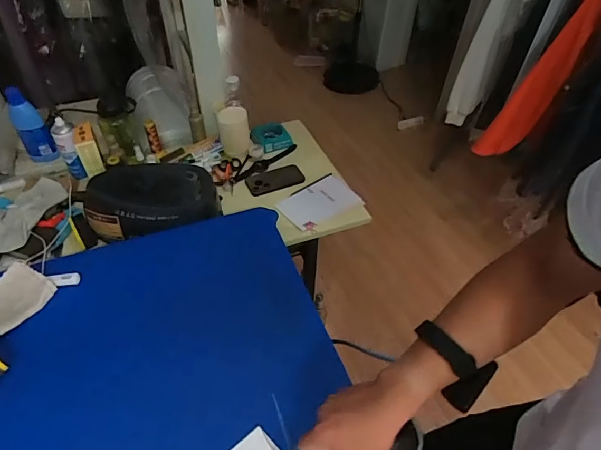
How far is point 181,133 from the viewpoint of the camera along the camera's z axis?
136.2cm

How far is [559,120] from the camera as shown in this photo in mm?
1474

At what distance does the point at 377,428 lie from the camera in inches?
18.03

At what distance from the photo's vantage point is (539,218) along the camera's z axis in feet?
5.783

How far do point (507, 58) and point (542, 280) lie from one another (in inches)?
56.69

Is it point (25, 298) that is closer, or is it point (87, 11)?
point (25, 298)

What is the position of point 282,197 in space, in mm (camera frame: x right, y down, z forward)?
(-54, -76, 1110)

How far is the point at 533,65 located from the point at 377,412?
1.446m

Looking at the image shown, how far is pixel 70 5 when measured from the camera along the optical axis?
6.333ft

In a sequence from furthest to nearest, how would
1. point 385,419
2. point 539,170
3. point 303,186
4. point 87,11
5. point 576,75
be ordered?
point 87,11
point 539,170
point 576,75
point 303,186
point 385,419

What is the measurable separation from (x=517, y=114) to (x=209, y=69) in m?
1.101

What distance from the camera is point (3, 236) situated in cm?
90.9

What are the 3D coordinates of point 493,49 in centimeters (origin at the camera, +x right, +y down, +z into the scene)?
(73.0, -67.2, 161.4)

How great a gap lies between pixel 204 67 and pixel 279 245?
2.098 ft

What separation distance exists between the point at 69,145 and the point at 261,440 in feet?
3.117

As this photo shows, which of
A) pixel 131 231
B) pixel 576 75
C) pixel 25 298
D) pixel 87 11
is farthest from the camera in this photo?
pixel 87 11

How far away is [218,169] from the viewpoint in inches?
47.32

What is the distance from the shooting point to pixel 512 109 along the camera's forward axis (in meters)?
1.510

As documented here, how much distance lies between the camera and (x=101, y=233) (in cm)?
95.3

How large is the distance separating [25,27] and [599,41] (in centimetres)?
254.0

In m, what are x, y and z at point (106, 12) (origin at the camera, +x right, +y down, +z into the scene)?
(-1.055, -1.154, 2.066)

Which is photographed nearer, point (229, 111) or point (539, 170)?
point (229, 111)

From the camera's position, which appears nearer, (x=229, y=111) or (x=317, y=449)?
(x=317, y=449)
